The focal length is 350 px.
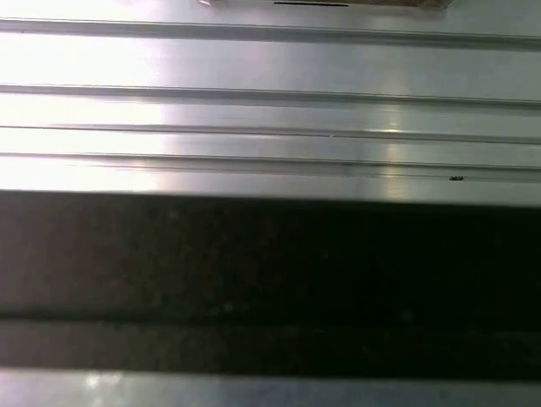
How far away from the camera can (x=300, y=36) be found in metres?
0.205

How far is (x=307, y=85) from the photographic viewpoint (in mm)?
205

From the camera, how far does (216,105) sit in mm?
205

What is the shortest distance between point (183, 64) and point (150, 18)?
33 millimetres

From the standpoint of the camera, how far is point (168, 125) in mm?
205

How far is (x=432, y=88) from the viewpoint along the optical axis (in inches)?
8.11

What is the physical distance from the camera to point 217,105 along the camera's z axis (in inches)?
8.08

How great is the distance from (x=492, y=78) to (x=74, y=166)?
257 mm

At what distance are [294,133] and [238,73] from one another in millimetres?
48

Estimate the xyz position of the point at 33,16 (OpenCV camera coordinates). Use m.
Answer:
(-0.140, -0.111, 0.203)

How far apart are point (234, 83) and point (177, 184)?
0.069 meters

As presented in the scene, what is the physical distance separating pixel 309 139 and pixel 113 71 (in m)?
0.123

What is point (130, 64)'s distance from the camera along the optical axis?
20.4 centimetres

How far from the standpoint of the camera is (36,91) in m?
0.204

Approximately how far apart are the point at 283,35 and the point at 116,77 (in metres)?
0.102

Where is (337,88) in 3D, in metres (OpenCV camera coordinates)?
(0.040, -0.068, 0.205)

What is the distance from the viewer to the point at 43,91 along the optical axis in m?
0.204

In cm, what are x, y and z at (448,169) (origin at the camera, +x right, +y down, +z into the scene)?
(10.8, -2.1, 20.9)
